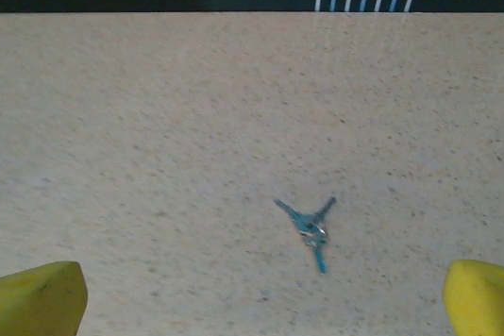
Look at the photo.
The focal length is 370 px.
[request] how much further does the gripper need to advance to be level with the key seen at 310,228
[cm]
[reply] Roughly 15.3 centimeters.
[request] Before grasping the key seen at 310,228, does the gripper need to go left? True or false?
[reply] False.
